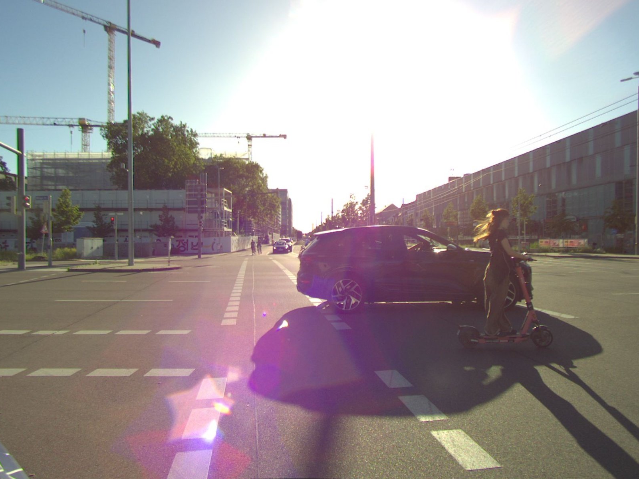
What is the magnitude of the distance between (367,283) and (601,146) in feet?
214

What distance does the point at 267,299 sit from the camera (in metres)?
9.15

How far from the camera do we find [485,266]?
5144mm

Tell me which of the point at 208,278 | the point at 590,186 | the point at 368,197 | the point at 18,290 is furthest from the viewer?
the point at 590,186

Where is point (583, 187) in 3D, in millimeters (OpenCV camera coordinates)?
(39455, -7682, 62037)

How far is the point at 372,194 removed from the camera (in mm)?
34614

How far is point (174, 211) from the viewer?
2141 inches

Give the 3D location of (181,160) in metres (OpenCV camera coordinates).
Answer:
(-22.15, -12.20, 62.38)

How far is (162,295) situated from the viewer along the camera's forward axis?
1021 centimetres

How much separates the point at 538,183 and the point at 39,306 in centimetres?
7966

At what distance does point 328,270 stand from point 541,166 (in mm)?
76425

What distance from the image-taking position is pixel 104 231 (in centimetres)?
5010

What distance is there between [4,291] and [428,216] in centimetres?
6481

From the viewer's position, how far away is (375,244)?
29.1 feet

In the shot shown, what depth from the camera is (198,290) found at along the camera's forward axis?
36.1 feet

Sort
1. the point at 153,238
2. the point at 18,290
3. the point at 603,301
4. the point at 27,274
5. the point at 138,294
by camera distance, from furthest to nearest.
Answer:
the point at 153,238 > the point at 27,274 > the point at 18,290 > the point at 138,294 > the point at 603,301

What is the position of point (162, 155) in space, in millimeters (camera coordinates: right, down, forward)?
(-24806, -12786, 61463)

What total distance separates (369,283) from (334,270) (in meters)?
0.71

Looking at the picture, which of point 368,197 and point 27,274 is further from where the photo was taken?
point 368,197

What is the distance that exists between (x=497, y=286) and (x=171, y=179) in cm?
6536

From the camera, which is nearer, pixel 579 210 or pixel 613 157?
pixel 613 157

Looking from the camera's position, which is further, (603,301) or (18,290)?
(18,290)

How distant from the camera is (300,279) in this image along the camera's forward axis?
25.1 ft
